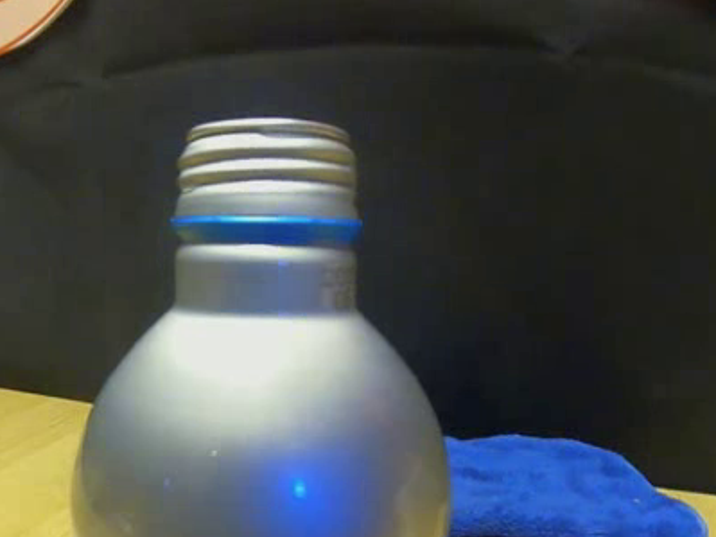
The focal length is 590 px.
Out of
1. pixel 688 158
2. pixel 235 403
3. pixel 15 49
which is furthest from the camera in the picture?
pixel 15 49

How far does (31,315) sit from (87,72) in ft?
0.765

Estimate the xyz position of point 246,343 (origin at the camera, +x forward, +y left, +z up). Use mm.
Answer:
(72, 14, -11)

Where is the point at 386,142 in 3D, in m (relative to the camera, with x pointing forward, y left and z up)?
(0.334, -0.019, 0.085)

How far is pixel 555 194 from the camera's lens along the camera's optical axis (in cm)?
31.6

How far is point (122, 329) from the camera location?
418mm

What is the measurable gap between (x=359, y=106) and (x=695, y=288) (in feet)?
0.743

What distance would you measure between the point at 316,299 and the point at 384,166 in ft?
0.891

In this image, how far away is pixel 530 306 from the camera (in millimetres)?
333

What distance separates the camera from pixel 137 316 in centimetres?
41.3

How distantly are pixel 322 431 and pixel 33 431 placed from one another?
38.9 centimetres

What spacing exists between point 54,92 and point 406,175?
266 millimetres

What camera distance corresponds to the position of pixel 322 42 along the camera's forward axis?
32.8 centimetres

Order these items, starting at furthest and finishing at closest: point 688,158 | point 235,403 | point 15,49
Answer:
point 15,49 > point 688,158 > point 235,403

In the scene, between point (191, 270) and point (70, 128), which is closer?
point (191, 270)

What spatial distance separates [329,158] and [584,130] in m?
0.270

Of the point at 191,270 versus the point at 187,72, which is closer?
the point at 191,270

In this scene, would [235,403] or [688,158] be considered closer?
[235,403]

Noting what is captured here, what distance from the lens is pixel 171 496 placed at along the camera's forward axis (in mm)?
61

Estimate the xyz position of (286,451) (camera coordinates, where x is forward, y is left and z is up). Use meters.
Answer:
(0.064, 0.008, -0.024)

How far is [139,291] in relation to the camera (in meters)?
0.408

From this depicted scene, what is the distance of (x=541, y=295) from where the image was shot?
0.330 metres

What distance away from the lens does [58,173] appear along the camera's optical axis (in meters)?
0.394
